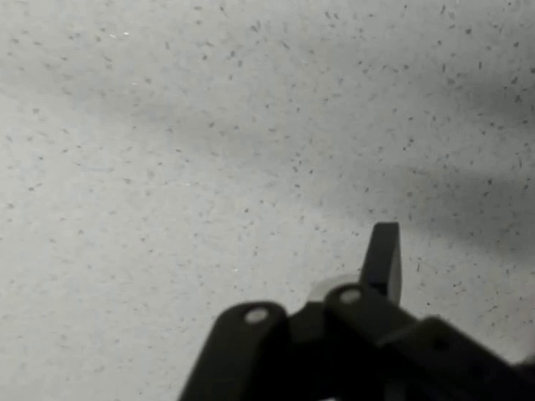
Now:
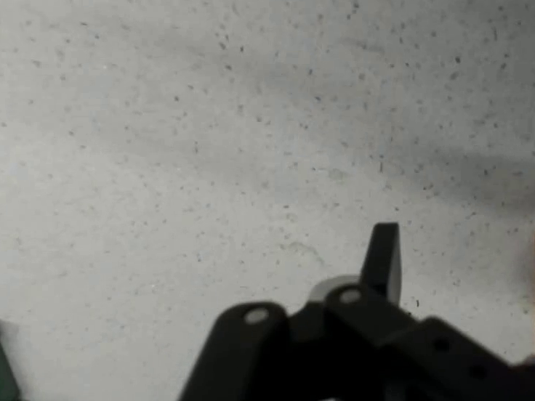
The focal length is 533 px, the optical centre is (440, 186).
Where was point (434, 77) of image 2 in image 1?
[469, 197]
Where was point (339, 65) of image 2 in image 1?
[391, 187]
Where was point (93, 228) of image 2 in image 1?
[141, 325]
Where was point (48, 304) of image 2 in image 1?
[76, 400]
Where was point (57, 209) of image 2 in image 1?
[110, 308]
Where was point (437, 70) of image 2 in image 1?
[472, 192]
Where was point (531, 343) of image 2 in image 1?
out of view
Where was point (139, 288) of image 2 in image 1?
[173, 382]
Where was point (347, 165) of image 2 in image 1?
hidden
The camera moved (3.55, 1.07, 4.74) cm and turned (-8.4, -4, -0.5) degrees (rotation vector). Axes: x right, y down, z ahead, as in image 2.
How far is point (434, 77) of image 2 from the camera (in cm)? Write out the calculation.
In image 1: (469, 197)
Lens distortion: small
With the camera's turn undone = (469, 197) rotated by (8.4, 4, 0.5) degrees = (507, 119)
Shift in x = 507 - 434 = 73 px
Pixels from centre = 507 - 440 = 67 px
Depth = (focal length * move right - pixels from centre * move ahead) / shift = (533 * 3.55 - 67 * 4.74) / 73 = (1892.15 - 317.58) / 73 = 1574.57 / 73 = 21.6 cm
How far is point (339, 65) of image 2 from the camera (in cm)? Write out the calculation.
In image 1: (391, 187)
Lens distortion: small
With the camera's turn undone = (391, 187) rotated by (8.4, 4, 0.5) degrees = (428, 108)
Shift in x = 428 - 339 = 89 px
Pixels from centre = 428 - 440 = -12 px
Depth = (focal length * move right - pixels from centre * move ahead) / shift = (533 * 3.55 - (-12) * 4.74) / 89 = (1892.15 - (-56.88)) / 89 = 1949.03 / 89 = 21.9 cm
